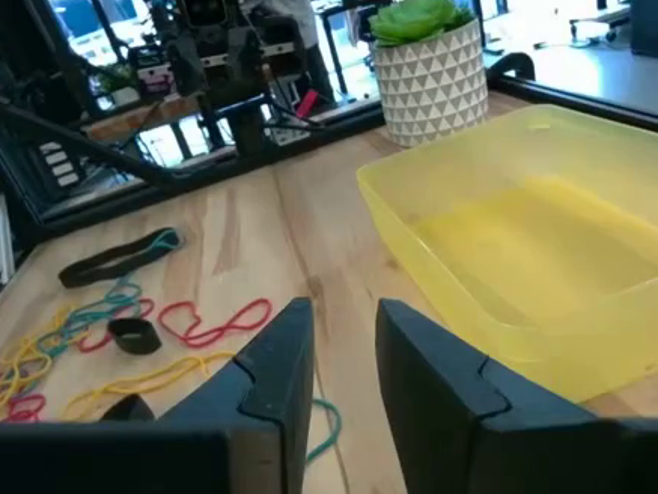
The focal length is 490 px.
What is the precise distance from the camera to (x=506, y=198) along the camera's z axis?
17.84 inches

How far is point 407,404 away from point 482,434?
26 millimetres

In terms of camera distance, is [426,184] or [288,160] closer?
[426,184]

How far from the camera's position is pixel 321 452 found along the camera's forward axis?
0.27m

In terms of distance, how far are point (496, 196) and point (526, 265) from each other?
0.12m

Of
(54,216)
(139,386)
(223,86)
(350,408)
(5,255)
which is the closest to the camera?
(350,408)

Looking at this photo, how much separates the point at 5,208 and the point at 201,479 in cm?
78.0

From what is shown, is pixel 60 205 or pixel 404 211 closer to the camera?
pixel 404 211

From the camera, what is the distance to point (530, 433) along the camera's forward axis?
2.02 inches

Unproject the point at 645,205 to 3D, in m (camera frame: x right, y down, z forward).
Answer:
(0.234, -0.031, 0.372)

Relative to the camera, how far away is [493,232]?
0.41m

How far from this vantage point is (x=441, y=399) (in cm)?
7.2

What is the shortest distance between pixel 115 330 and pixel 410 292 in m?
0.25

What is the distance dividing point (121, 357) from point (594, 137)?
1.398 ft

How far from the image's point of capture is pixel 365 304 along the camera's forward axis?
0.37 meters

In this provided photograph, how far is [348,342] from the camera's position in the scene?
13.49 inches

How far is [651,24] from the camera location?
3223 mm

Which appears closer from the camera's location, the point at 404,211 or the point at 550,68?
the point at 404,211

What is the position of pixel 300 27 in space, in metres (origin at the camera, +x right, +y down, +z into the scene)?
(-0.032, -0.243, 0.538)

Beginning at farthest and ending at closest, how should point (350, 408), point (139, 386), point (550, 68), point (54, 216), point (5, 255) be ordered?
1. point (550, 68)
2. point (54, 216)
3. point (5, 255)
4. point (139, 386)
5. point (350, 408)

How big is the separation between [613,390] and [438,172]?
24.4 centimetres

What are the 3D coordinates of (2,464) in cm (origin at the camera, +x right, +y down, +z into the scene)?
(-2.3, 1.5, 3.3)

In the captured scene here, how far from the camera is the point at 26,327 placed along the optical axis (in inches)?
19.38
